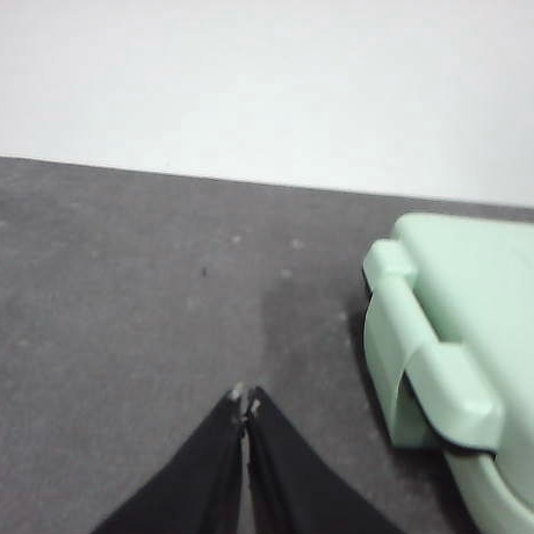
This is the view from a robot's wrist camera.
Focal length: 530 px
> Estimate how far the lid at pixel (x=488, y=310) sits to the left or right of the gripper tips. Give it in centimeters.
About 12.6cm to the right.
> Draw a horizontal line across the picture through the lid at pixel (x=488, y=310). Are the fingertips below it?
Yes.
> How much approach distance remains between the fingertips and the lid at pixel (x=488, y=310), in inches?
Roughly 5.9in ahead of the tips.
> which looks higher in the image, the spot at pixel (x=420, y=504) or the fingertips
The fingertips are higher in the image.
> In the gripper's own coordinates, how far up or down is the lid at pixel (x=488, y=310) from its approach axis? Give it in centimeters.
The gripper should go 4.1cm down.
